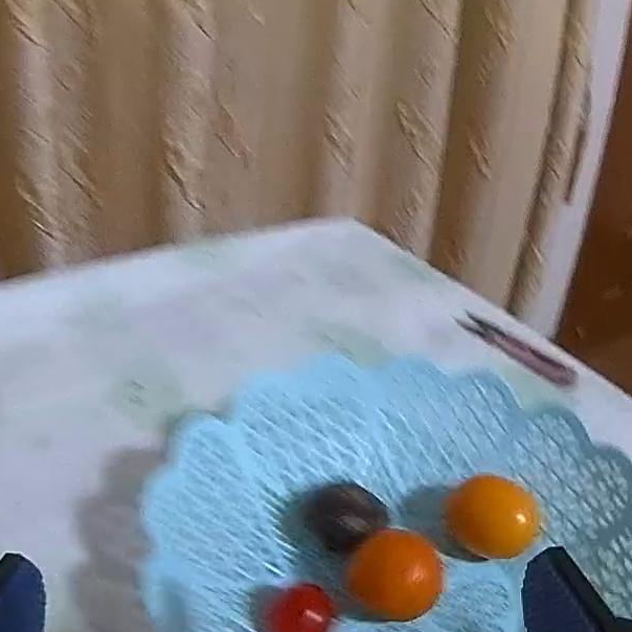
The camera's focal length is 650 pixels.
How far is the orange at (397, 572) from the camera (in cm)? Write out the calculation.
Physical size ~ 3.6 cm
Endpoints: (372, 611), (422, 536)
Size in pixels = sqrt((422 - 372)**2 + (611 - 536)**2) = 90 px
Depth = focal length * physical size / size in pixels = 650 * 3.6 / 90 = 26.0 cm
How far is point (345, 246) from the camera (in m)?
0.553
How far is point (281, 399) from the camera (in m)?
0.303
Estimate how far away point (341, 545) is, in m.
0.270
